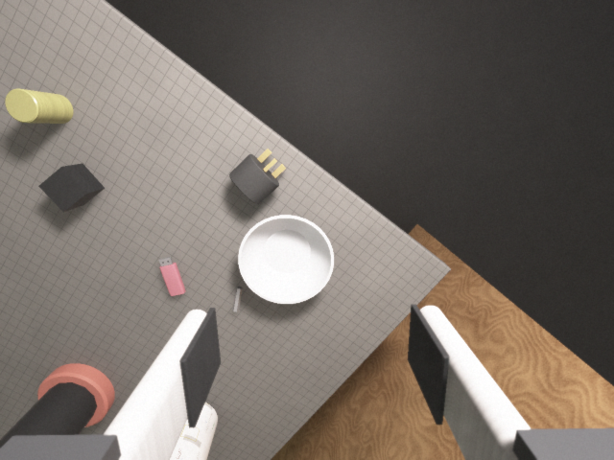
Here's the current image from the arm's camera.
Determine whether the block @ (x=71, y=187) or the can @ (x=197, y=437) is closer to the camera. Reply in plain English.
The block @ (x=71, y=187) and the can @ (x=197, y=437) differ in depth, and the closer of them is the block.
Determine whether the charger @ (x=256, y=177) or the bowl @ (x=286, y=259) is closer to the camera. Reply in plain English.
The charger @ (x=256, y=177) and the bowl @ (x=286, y=259) differ in depth, and the closer of them is the charger.
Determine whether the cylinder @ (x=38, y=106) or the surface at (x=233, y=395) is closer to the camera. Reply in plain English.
The cylinder @ (x=38, y=106) and the surface at (x=233, y=395) differ in depth, and the closer of them is the cylinder @ (x=38, y=106).
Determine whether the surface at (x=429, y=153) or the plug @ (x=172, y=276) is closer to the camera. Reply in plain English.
The surface at (x=429, y=153) and the plug @ (x=172, y=276) differ in depth, and the closer of them is the plug @ (x=172, y=276).
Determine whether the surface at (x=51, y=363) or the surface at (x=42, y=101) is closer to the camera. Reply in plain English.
The surface at (x=51, y=363) and the surface at (x=42, y=101) differ in depth, and the closer of them is the surface at (x=42, y=101).
